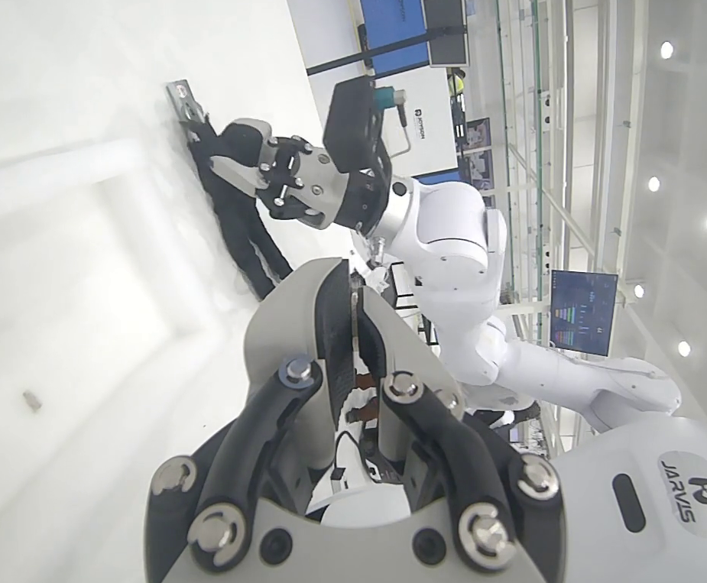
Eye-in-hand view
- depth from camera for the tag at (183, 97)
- about 12.6in
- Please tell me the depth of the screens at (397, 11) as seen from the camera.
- about 136.9in
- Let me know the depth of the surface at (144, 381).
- about 10.5in
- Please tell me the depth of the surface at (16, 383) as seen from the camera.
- about 7.1in
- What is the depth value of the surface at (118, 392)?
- about 9.6in
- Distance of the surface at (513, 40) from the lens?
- about 169.1in
